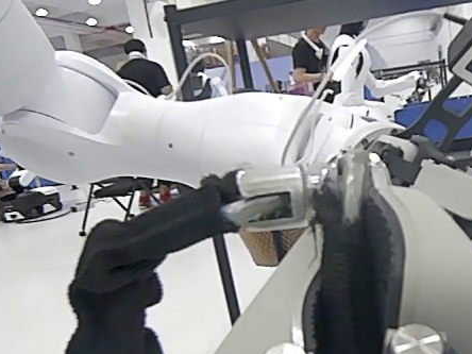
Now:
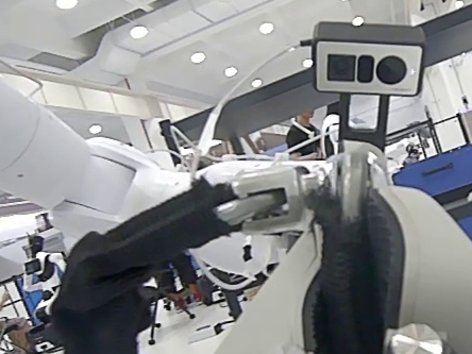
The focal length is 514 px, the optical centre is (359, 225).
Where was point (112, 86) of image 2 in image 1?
out of view
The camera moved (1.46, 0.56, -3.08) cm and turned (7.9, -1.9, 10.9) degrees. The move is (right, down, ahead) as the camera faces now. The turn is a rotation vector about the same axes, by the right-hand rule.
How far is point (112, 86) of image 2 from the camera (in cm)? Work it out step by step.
Same point in image 1: out of view, so can't triangulate
Depth by eye ≈ 629.8 cm
